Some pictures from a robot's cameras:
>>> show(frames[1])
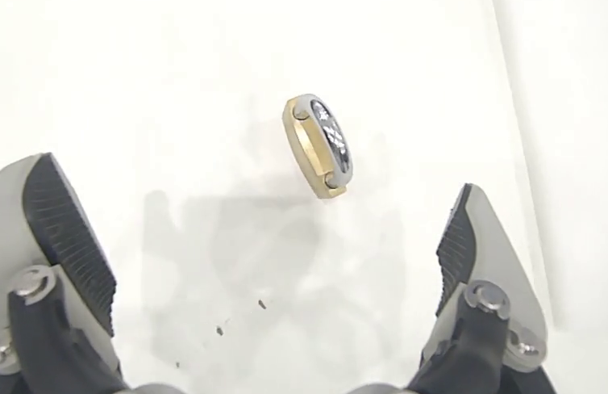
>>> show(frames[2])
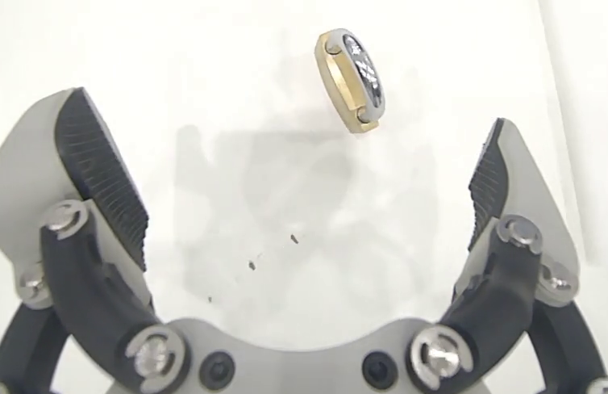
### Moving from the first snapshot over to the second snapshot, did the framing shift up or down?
down

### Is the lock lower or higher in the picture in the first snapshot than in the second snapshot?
lower

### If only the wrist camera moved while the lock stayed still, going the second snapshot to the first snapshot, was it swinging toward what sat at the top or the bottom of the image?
the top

